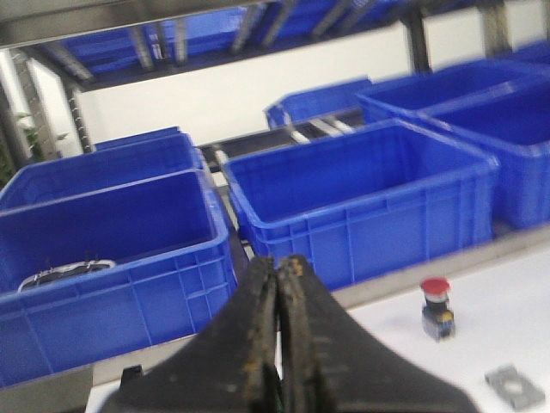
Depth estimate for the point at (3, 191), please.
932 millimetres from the camera.
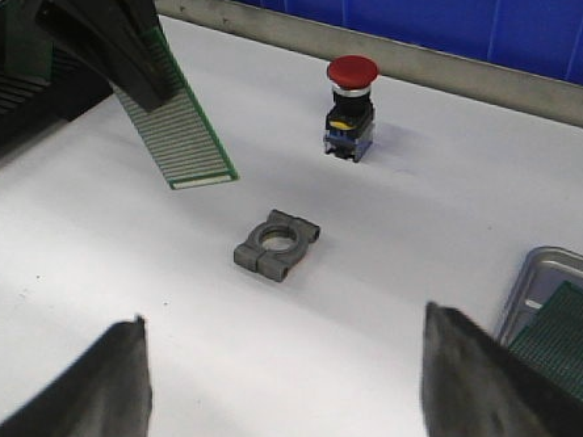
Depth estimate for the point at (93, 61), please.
299 millimetres from the camera.
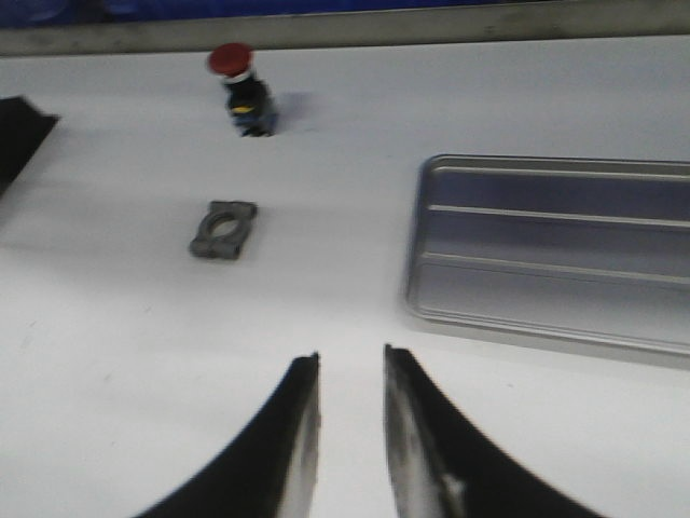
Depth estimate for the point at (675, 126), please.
406 millimetres from the camera.
